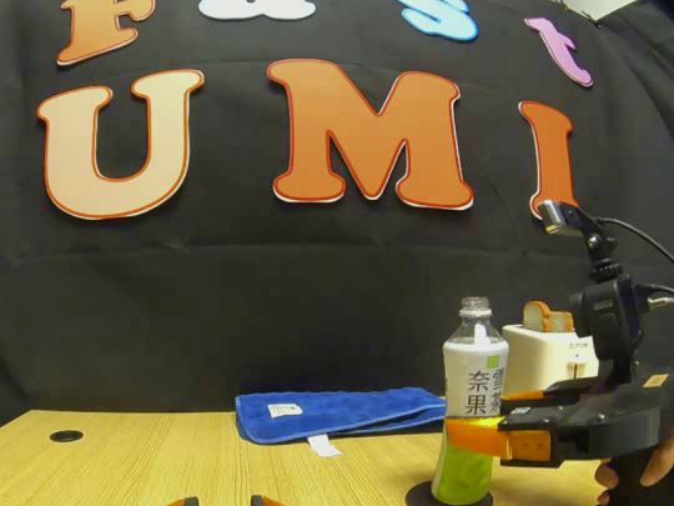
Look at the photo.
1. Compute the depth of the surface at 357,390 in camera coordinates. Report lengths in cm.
66 centimetres
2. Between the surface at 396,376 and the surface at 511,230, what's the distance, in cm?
37 centimetres
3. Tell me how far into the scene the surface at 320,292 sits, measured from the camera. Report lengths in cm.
66 centimetres
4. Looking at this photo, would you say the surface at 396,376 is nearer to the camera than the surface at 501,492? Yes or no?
no
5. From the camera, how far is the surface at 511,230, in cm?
70 centimetres
